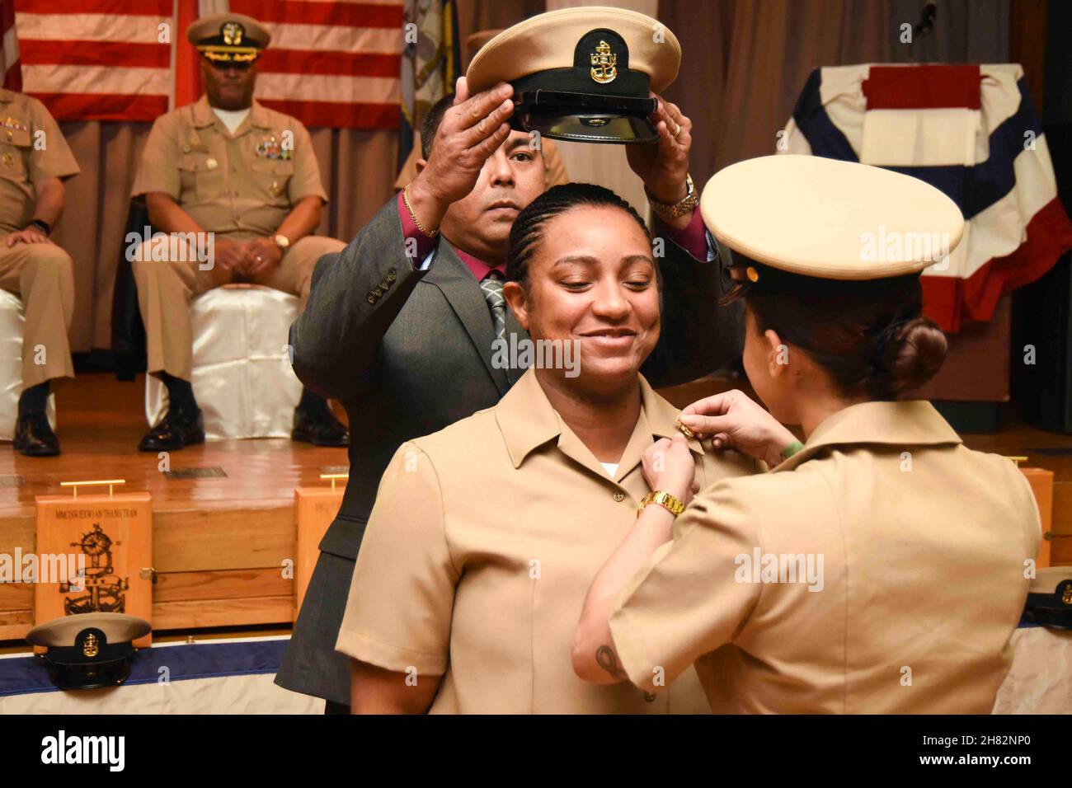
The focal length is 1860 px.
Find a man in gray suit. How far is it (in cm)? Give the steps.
Location: (456, 313)
Opposite edges: (275, 682), (661, 103)
Size in the image = √((661 - 275)² + (682 - 103)²) = 696 px
Actual size ≈ 107.4 cm
Distance = focal length · actual size / size in the image = 1860 · 107.4 / 696 = 287.0 cm
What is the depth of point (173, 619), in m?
3.956
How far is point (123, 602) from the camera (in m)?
3.872
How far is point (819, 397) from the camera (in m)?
2.558
